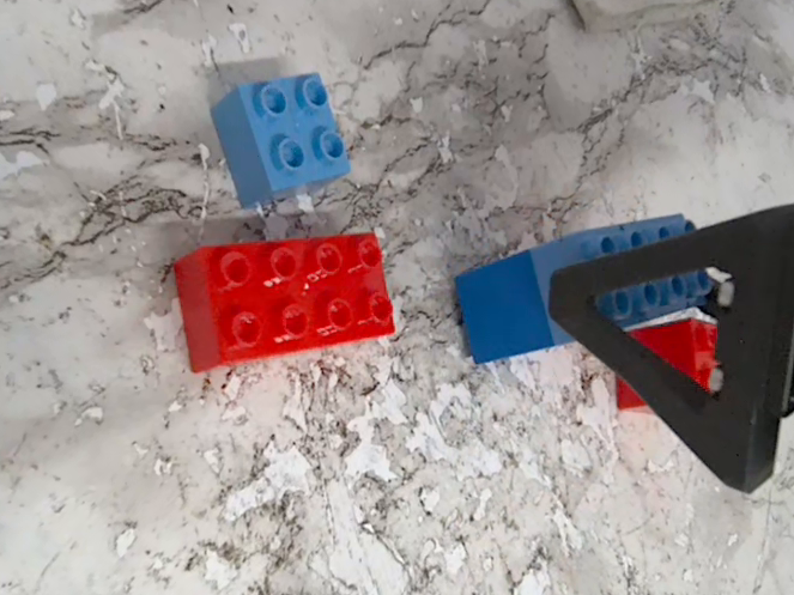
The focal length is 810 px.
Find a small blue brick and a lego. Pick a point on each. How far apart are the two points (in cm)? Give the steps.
Small blue brick: at (284, 153), depth ~ 24.5 cm
Lego: at (277, 298), depth ~ 23.6 cm
Offset in the image plane ~ 4.1 cm
Depth offset = 24.5 - 23.6 = 0.9 cm
Distance = sqrt(offset in the image plane**2 + depth offset**2) = sqrt(4.1**2 + 0.9**2) = 4.2 cm
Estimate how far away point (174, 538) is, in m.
0.228
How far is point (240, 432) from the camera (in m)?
0.245
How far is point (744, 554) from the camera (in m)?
0.392
